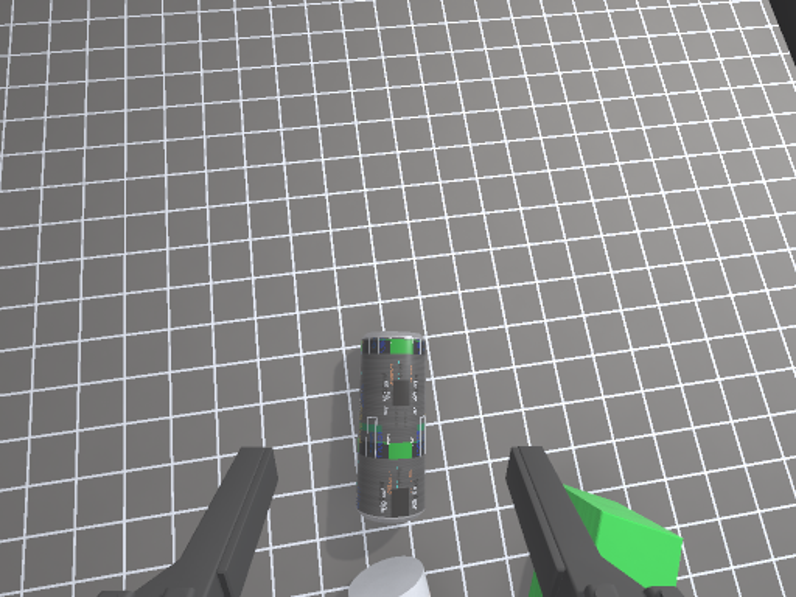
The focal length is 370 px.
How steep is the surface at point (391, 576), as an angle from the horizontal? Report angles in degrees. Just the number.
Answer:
90
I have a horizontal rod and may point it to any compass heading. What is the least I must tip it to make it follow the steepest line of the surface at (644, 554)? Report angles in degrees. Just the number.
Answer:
0
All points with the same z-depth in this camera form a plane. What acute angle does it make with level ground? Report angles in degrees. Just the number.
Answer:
12
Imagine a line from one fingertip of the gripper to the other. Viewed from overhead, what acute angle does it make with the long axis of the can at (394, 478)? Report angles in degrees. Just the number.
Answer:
89
